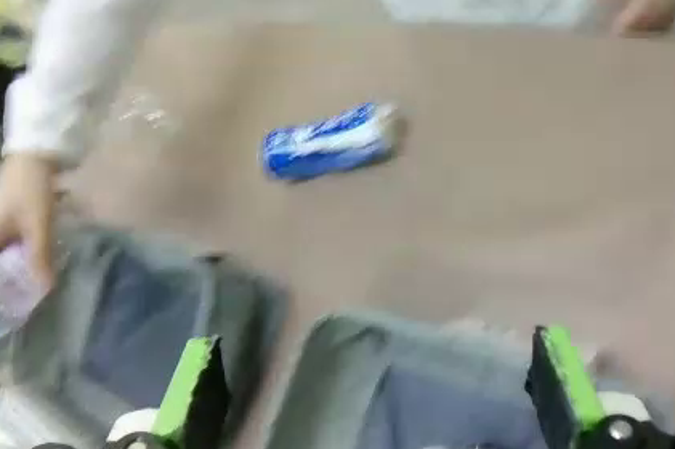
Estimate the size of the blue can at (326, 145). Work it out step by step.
Actual span ≈ 14.2 cm
Endpoints: (263, 163), (399, 125)
Apparent span = √((399 − 263)² + (163 − 125)²) = 141 px
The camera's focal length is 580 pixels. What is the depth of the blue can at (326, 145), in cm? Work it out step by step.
Depth = focal length × actual span / apparent span = 580 × 14.2 / 141 = 58.4 cm
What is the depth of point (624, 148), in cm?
46.7
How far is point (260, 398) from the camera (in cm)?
52.0
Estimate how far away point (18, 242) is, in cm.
45.7
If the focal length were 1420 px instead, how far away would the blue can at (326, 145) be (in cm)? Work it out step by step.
Depth = focal length × actual span / apparent span = 1420 × 14.2 / 141 = 143.0 cm
